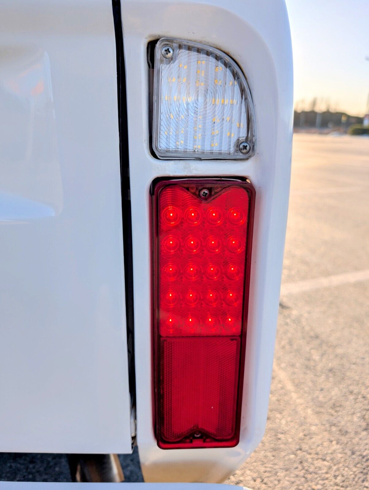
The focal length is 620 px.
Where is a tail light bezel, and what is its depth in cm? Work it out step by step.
Pixel: (156, 286)
Edges: (191, 447), (199, 178)
Size in the image = √((199 − 191)² + (447 − 178)²) = 269 px
Actual size ≈ 27.2 cm
Depth = focal length × actual size ÷ size in the image = 620 × 27.2 ÷ 269 = 62.7 cm
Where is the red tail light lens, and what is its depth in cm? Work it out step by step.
Pixel: (200, 308)
Edges: (196, 446), (206, 179)
Size in the image = √((206 − 196)² + (446 − 179)²) = 267 px
Actual size ≈ 27.6 cm
Depth = focal length × actual size ÷ size in the image = 620 × 27.6 ÷ 267 = 64.1 cm
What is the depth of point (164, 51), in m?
0.569
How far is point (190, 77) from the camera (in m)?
0.576
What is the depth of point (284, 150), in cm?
58.9
